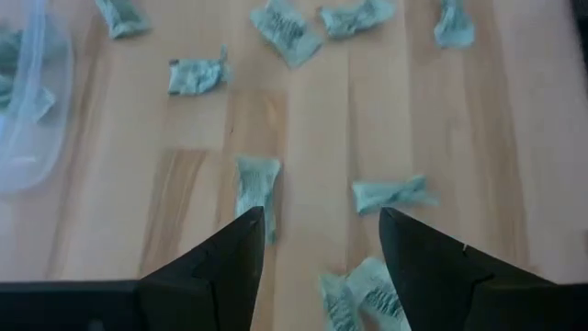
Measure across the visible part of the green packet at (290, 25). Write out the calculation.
True size ≈ 3.2 cm
Edge pixels: (271, 43), (302, 16)
Apparent size = √((302 - 271)² + (43 - 16)²) = 41 px
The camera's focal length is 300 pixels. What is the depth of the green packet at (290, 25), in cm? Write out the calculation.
Depth = focal length × true size / apparent size = 300 × 3.2 / 41 = 23.4 cm
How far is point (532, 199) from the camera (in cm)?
20.6
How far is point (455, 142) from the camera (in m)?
0.212
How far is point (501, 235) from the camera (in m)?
0.199
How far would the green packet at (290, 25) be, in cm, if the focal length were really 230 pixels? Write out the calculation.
Depth = focal length × true size / apparent size = 230 × 3.2 / 41 = 18.0 cm
